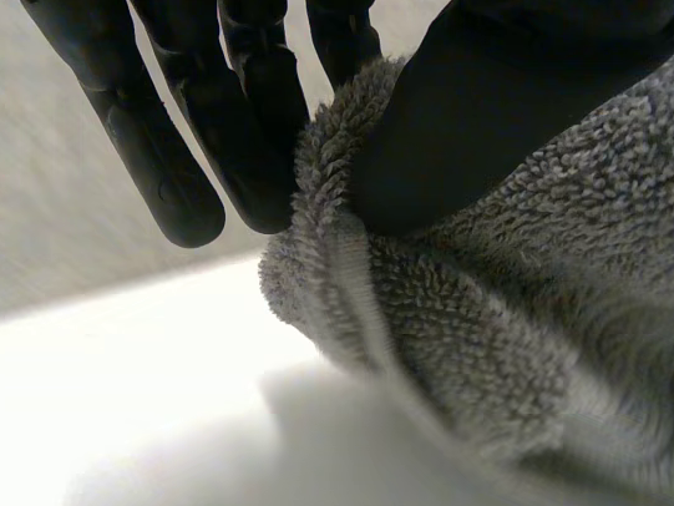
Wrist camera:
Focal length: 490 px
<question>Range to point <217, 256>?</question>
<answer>roughly 61.3 cm</answer>
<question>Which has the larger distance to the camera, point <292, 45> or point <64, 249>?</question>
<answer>point <292, 45></answer>
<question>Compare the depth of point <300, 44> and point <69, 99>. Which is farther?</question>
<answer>point <300, 44></answer>
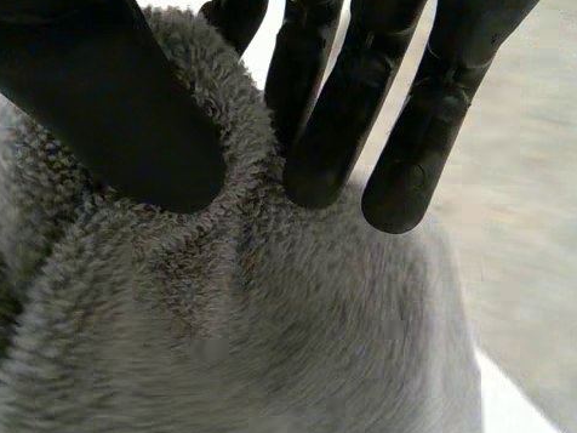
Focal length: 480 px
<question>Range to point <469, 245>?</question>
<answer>roughly 63.4 cm</answer>
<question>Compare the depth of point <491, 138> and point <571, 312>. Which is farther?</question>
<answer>point <491, 138></answer>
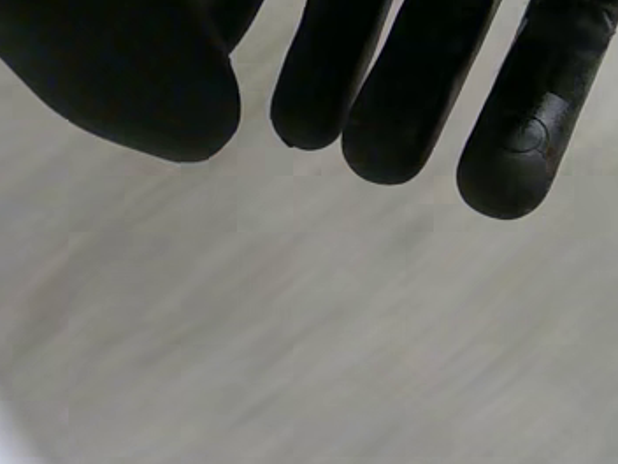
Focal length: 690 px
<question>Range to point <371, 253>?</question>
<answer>roughly 58.8 cm</answer>
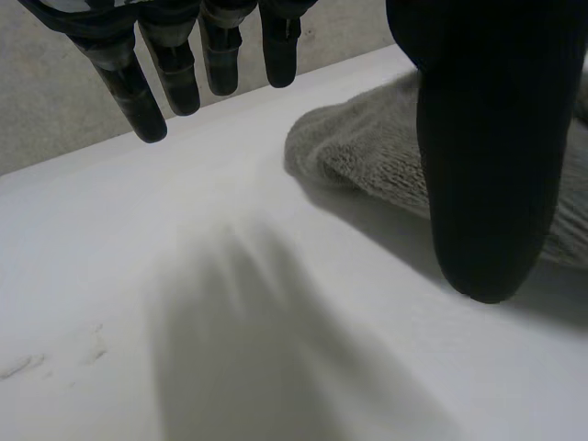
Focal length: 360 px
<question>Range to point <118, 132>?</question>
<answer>roughly 69.6 cm</answer>
